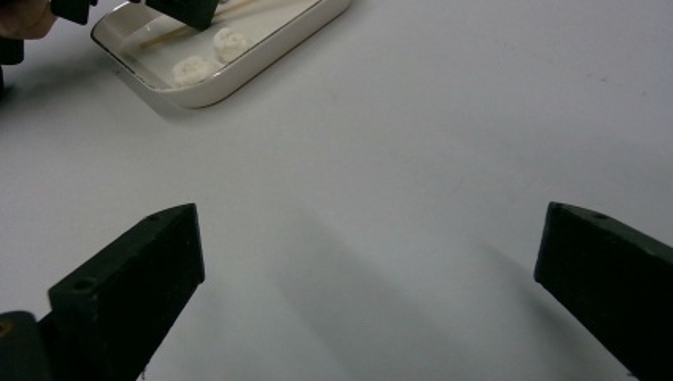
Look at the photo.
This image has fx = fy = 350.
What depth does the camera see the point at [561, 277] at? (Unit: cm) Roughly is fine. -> The z-distance from the camera to the point at [561, 277] is 8 cm.
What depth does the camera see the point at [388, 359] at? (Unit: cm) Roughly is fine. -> The z-distance from the camera to the point at [388, 359] is 10 cm.
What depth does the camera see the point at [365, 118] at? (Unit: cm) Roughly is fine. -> The z-distance from the camera to the point at [365, 118] is 16 cm.
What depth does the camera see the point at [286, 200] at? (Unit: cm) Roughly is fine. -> The z-distance from the camera to the point at [286, 200] is 14 cm.
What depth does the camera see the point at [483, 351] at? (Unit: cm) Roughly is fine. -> The z-distance from the camera to the point at [483, 351] is 10 cm.
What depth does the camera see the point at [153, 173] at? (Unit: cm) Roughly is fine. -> The z-distance from the camera to the point at [153, 173] is 17 cm.
